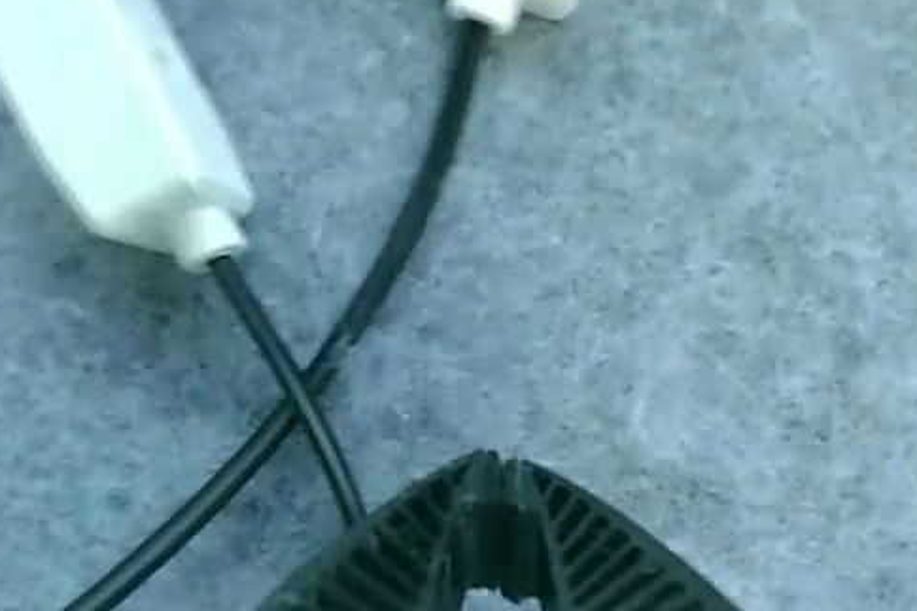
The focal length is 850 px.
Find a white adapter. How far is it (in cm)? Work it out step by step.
Pixel: (114, 110)
Endpoints: (27, 136), (182, 52)
Apparent span = √((182 − 27)² + (136 − 52)²) = 176 px
True span ≈ 2.8 cm
Distance from the camera = focal length × true span / apparent span = 850 × 2.8 / 176 = 13.5 cm
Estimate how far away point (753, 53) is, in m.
0.158
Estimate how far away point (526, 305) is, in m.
0.150
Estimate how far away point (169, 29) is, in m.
0.156
